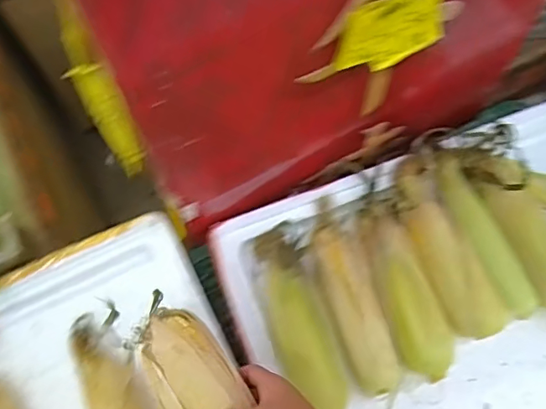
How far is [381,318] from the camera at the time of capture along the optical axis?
0.593 metres

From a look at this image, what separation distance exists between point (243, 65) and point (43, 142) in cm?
56.3

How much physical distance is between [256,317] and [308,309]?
7.0cm

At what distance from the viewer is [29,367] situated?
621mm

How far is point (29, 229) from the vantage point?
0.660 meters

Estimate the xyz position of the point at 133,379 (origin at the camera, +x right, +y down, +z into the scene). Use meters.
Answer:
(-0.146, 0.184, 0.543)

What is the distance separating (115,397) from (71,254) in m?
0.178

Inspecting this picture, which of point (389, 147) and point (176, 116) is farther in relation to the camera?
point (389, 147)

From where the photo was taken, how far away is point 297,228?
0.668m

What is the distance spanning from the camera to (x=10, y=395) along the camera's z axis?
598 mm

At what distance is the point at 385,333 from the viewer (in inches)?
23.13

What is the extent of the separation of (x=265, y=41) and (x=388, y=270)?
12.93 inches

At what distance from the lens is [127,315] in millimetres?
631

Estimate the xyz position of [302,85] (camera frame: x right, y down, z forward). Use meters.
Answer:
(0.029, -0.118, 0.496)

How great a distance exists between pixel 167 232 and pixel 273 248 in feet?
0.444

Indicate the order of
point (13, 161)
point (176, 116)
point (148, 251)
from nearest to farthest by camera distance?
point (176, 116), point (148, 251), point (13, 161)

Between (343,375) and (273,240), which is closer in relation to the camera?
(343,375)

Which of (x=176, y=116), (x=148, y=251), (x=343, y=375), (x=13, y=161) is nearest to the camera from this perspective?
(x=176, y=116)

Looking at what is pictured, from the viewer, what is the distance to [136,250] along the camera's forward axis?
0.641m

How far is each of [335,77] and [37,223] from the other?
0.445 meters

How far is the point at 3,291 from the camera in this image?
0.615m

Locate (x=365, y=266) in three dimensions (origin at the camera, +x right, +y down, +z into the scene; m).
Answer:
(0.112, 0.075, 0.610)

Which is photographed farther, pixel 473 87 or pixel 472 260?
pixel 473 87
